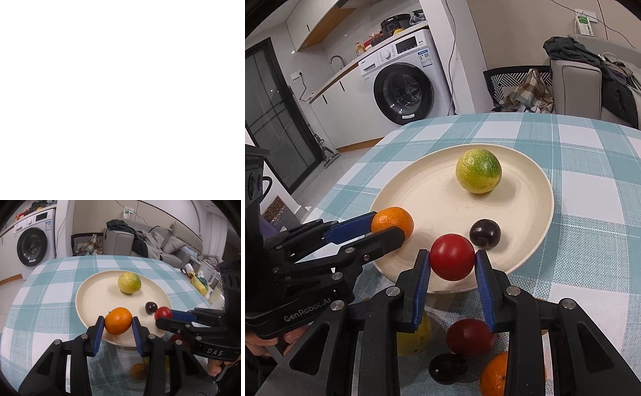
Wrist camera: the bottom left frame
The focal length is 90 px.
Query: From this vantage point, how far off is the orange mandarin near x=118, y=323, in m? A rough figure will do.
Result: 0.11m.
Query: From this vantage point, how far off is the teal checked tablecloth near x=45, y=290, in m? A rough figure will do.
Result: 0.19m.
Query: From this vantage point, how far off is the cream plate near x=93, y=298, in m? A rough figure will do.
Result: 0.19m.
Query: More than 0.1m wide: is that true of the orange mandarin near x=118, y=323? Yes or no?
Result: No.
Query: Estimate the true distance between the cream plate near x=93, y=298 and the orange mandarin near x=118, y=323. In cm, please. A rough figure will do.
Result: 10cm.
